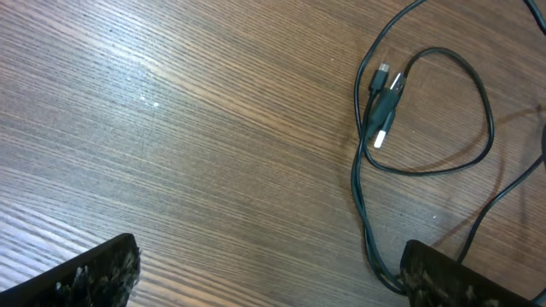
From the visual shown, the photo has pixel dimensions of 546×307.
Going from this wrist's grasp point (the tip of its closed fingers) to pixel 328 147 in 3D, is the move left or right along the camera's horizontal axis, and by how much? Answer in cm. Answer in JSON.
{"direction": "right", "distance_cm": 4.4}

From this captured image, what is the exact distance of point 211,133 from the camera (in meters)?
0.207

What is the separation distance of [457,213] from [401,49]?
146 millimetres

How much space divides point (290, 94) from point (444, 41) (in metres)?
0.134

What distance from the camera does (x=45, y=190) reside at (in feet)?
0.649

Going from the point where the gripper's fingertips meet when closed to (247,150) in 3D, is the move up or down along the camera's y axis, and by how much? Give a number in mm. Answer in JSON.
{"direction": "up", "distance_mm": 37}

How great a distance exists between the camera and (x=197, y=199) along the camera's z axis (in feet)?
0.688

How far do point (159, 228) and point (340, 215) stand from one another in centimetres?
14.1

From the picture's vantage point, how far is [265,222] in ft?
0.710

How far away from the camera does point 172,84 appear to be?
7.97 inches

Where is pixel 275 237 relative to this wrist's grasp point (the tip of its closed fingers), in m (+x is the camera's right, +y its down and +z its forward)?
(0.002, 0.032, 0.123)

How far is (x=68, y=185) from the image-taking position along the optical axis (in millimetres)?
199

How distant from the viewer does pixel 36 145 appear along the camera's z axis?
19.5 cm

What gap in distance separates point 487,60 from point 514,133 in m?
0.067

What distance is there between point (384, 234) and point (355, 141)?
0.081 meters

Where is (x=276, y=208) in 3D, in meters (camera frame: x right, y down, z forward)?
(0.003, 0.042, 0.217)

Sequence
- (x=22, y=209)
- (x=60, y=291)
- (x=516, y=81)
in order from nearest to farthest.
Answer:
(x=60, y=291) < (x=22, y=209) < (x=516, y=81)

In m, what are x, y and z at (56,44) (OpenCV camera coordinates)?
(-0.152, -0.077, 0.192)

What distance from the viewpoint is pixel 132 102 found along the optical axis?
7.88 inches

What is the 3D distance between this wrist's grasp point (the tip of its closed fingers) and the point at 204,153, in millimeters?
128

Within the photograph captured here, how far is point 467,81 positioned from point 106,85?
0.925ft

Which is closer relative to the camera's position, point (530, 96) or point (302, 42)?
point (302, 42)

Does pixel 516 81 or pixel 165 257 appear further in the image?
pixel 516 81

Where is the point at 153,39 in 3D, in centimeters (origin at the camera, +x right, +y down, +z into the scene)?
(-8.7, -8.3, 19.9)

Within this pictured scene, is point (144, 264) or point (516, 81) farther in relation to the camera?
point (516, 81)

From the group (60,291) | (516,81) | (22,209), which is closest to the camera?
(60,291)

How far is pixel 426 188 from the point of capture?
22.9cm
